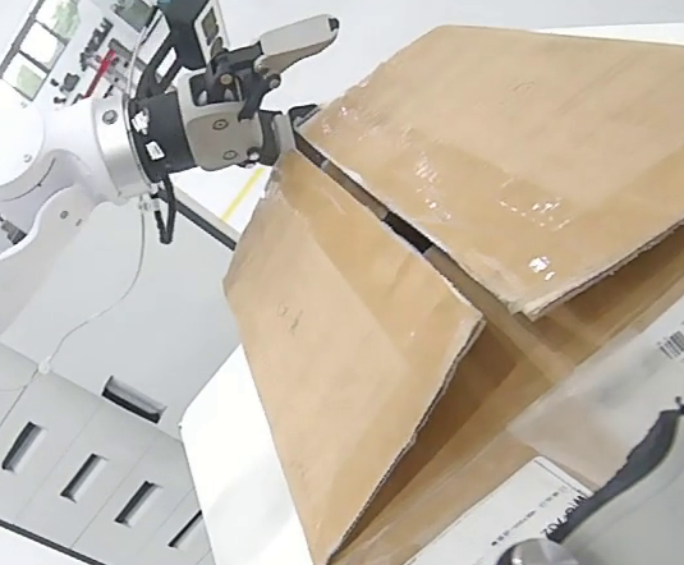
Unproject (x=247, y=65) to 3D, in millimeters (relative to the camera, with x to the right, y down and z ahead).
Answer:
(-63, -142, 428)

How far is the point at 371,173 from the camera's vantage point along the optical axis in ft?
1.24

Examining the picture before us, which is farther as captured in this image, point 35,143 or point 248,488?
point 248,488

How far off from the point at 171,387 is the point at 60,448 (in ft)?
0.76

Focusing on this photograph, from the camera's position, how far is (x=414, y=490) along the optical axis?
0.783ft

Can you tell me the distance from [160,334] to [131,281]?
11.4 cm

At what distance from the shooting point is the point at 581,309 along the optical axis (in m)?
0.23

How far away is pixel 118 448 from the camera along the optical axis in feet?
3.57

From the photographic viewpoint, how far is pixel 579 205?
253 millimetres

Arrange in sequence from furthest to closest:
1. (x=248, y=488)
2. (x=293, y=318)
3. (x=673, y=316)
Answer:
(x=248, y=488) > (x=293, y=318) > (x=673, y=316)

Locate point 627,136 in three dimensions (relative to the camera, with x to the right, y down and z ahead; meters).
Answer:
(0.103, -0.051, 0.262)

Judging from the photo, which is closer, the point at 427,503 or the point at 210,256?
the point at 427,503

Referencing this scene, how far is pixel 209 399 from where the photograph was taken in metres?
0.76

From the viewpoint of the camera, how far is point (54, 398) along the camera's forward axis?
1.01m

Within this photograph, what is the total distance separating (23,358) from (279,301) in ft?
2.54

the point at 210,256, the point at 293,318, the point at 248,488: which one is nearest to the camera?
the point at 293,318

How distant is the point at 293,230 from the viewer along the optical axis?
420 mm

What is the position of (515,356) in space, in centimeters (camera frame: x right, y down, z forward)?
(6.0, 2.9, 24.1)

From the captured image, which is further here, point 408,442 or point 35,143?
point 35,143

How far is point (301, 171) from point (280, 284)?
0.321ft

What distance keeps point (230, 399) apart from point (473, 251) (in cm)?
51.4

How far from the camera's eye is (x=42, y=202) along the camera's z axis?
43.5 cm

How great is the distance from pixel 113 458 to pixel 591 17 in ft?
5.30
